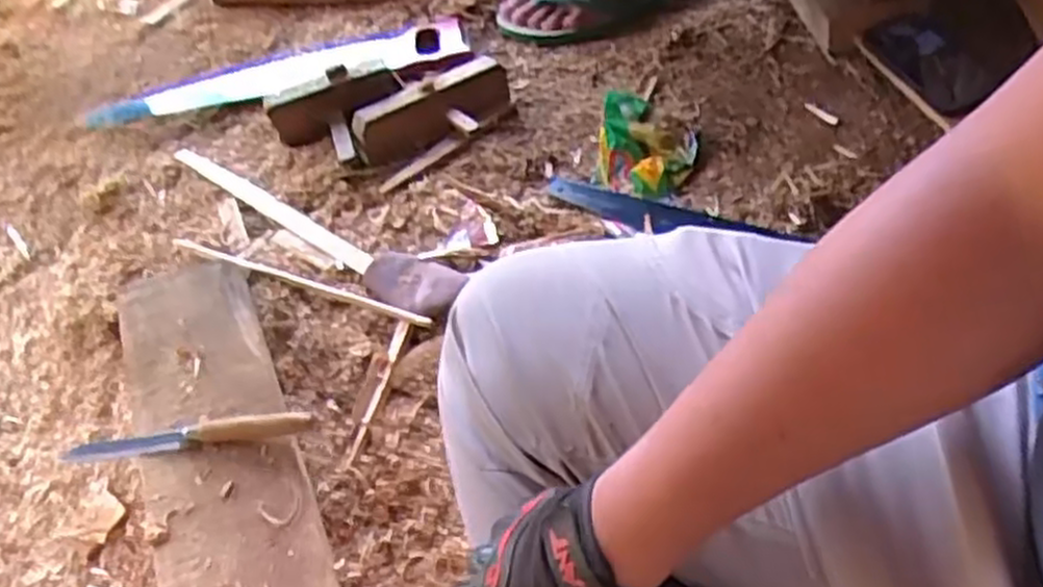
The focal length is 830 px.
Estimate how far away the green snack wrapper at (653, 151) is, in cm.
91.1
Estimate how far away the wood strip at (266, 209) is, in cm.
90.4
